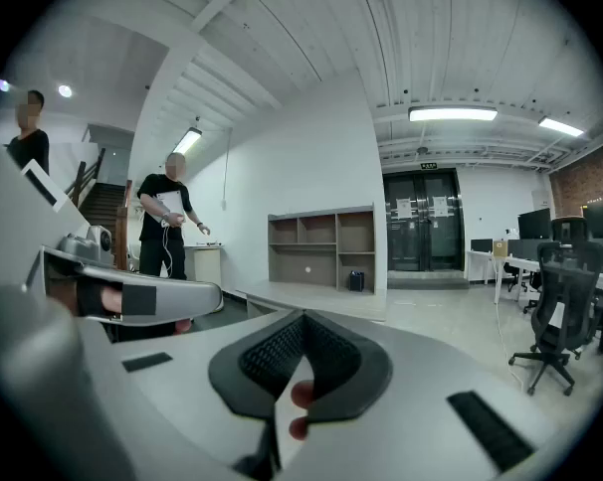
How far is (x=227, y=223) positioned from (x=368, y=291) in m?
1.799

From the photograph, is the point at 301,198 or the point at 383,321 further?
the point at 301,198

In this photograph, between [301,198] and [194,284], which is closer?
[194,284]

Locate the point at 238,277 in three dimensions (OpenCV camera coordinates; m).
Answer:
(-0.774, 0.459, 1.739)

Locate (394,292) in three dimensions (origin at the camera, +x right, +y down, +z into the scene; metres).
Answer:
(1.823, 1.035, 2.589)

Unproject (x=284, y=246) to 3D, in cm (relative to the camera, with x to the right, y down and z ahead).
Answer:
(-15.7, 5.9, 134.5)

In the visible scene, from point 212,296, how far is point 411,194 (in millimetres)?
4052

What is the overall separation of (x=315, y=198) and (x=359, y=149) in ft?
1.755

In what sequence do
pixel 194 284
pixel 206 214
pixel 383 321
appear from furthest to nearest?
pixel 206 214 → pixel 383 321 → pixel 194 284

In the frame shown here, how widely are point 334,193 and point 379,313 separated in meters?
0.892

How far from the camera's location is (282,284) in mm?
1204

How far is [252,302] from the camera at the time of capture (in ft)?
3.378

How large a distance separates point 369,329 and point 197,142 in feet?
11.331

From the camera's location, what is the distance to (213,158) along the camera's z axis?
7.100 feet

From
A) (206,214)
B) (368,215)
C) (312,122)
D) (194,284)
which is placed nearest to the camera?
(194,284)

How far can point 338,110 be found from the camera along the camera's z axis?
1.102 meters

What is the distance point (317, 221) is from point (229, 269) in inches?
53.46

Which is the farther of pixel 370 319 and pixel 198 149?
pixel 198 149

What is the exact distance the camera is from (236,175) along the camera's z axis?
5.876 ft

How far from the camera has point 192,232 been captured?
2.456 m

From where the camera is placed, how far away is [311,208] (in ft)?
4.062

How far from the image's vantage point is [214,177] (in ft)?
6.893

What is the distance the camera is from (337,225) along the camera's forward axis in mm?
1008
